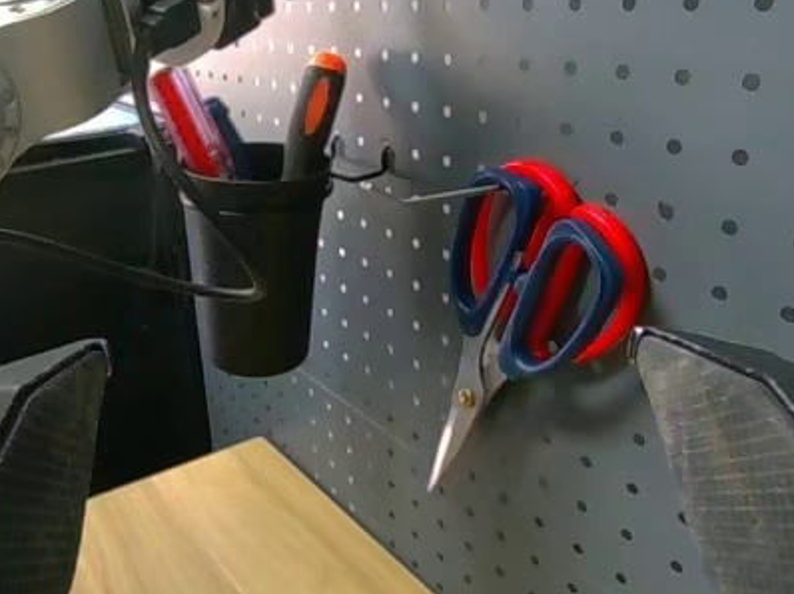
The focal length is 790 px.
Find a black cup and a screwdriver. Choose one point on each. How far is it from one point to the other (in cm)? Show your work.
Black cup: pixel (270, 214), depth ≈ 38.9 cm
Screwdriver: pixel (310, 128), depth ≈ 37.6 cm
Difference across the image ≈ 4.4 cm
Depth difference = 38.9 - 37.6 = 1.3 cm
Total distance = √(difference across the image² + depth difference²) = √(4.4² + 1.3²) = 4.6 cm
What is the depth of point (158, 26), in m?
0.281
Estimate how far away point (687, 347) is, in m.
0.094
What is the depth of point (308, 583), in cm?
50.7
